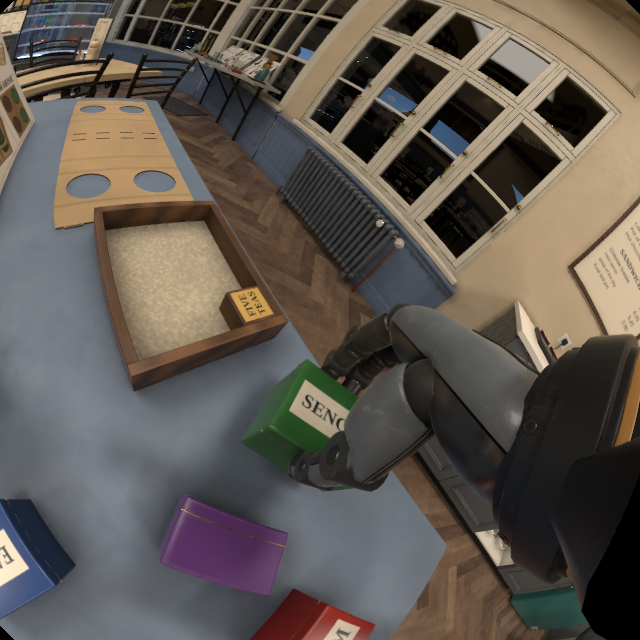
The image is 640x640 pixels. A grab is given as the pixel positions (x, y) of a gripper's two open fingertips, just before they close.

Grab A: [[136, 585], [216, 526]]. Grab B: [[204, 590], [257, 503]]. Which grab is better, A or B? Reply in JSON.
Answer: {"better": "B", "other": "finger_hits_object"}

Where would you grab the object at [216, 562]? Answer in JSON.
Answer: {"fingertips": [[203, 583], [234, 501]]}

